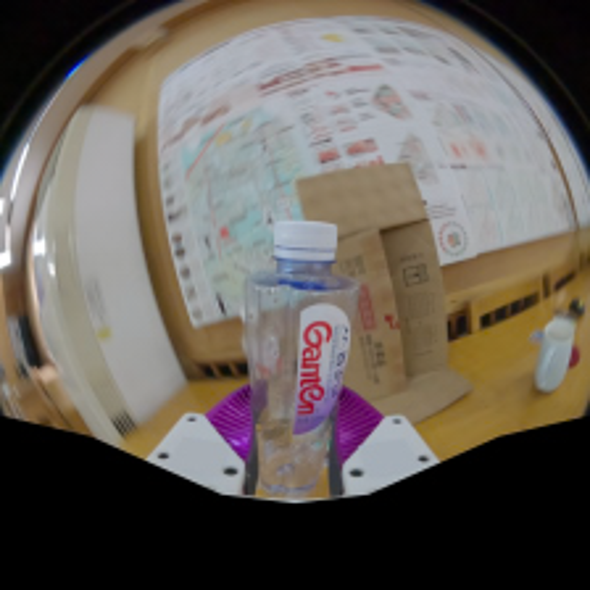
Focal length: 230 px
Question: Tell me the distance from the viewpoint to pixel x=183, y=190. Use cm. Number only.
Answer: 61.1

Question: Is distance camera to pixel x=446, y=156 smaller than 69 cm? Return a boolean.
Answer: true

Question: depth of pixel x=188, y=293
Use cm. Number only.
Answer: 66.6

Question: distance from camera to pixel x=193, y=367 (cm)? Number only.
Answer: 73.2

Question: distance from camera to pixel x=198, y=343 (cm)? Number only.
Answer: 70.2

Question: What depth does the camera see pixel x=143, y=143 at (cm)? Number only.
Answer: 62.1

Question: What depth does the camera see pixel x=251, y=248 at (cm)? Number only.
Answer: 59.5

